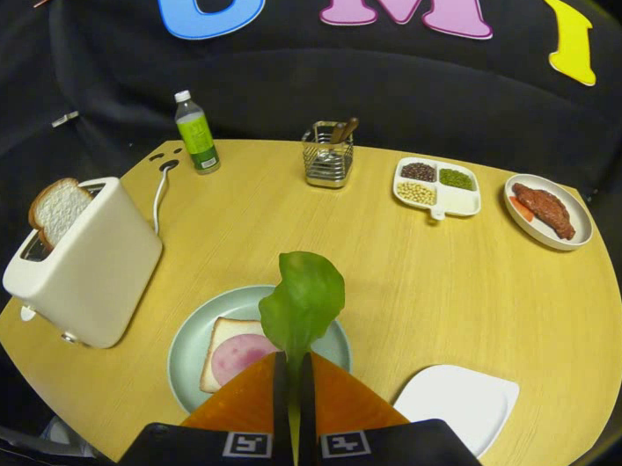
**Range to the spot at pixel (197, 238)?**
18.3 in.

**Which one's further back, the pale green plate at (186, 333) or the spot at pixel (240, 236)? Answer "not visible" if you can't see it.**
The spot at pixel (240, 236).

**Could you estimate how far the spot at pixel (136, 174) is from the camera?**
27.2 in.

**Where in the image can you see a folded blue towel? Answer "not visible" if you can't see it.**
not visible

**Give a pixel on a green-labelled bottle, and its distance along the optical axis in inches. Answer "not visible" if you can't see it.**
(195, 133), 20.9 in

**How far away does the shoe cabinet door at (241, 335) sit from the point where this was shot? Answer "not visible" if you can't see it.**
not visible

